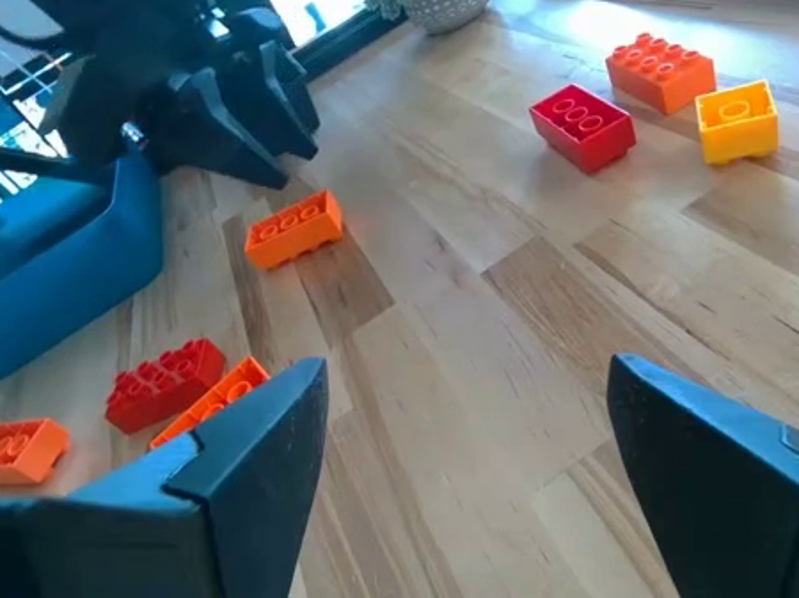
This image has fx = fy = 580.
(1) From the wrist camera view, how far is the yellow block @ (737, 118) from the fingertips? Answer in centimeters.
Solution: I'd put it at 23.2cm.
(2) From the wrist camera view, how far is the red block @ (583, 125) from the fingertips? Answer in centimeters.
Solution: I'd put it at 25.3cm.
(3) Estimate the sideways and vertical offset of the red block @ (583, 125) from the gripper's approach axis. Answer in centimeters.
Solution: You'd move 8.1cm right and 2.3cm up.
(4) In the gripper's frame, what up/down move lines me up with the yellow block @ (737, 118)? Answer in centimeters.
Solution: Move 3.2cm up.
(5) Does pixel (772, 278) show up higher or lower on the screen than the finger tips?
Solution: Pixel (772, 278) is higher in the picture.
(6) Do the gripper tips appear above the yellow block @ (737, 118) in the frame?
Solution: No.
